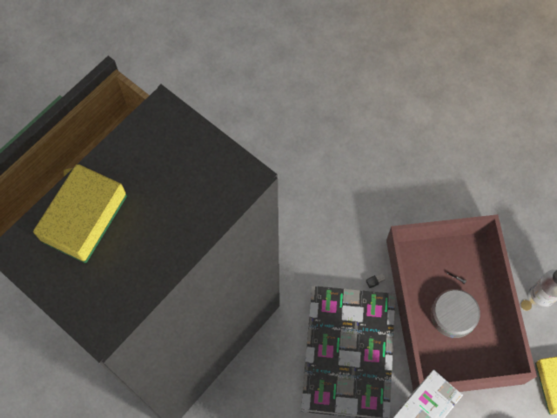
1. Estimate how far the can located at (455, 313) lies from pixel (140, 288) in the physical scene.
1. 264 centimeters 2. 72 centimeters 3. 138 centimeters
2
2. Of the sponge located at (80, 213) and the can located at (455, 313), which sits deeper in the scene?
1. the can 2. the sponge
1
3. Tell me the distance from the camera to pixel (351, 383).
1. 138 centimeters 2. 229 centimeters 3. 380 centimeters
1
4. please estimate depth for pixel (72, 346)
1. 282 centimeters 2. 144 centimeters
2
5. Which one is deeper in the image, pixel (502, 255) or pixel (140, 288)?
1. pixel (502, 255) 2. pixel (140, 288)
1
